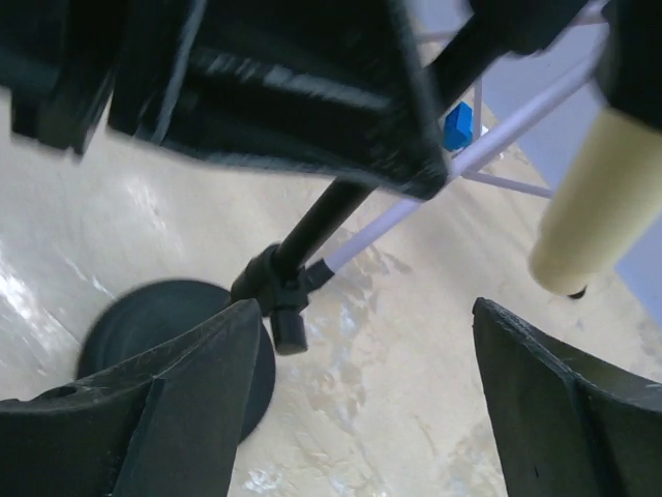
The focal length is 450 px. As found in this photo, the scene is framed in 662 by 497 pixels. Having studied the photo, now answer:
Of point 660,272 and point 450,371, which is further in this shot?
point 660,272

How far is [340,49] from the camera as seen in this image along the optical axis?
9.6 centimetres

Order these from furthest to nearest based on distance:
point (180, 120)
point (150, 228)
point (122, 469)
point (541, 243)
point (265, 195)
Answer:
1. point (265, 195)
2. point (150, 228)
3. point (541, 243)
4. point (180, 120)
5. point (122, 469)

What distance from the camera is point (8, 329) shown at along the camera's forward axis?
10.01 inches

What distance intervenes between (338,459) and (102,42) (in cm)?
29.2

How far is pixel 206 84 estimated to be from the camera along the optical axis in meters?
0.096

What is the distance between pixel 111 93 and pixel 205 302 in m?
0.226

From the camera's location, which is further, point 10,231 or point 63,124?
point 10,231

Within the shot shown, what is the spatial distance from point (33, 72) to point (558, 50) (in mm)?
698

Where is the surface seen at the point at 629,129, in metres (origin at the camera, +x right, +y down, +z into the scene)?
(0.079, -0.031, 0.112)

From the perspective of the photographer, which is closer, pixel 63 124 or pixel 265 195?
pixel 63 124

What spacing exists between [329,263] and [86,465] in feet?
0.933

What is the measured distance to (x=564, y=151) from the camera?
657 mm

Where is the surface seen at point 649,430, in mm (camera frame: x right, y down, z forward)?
(45, 26, 59)

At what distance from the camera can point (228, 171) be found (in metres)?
0.375

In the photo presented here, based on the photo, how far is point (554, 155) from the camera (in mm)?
666

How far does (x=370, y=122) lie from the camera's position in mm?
111

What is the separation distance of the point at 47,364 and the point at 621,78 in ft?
0.954

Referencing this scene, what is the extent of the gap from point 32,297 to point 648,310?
0.758 metres

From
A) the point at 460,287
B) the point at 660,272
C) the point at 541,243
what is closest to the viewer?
the point at 541,243

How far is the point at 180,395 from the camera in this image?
3.62 inches

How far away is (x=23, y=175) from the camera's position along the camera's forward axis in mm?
296

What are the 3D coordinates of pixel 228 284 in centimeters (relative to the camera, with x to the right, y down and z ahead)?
(-7.3, 2.6, 32.8)
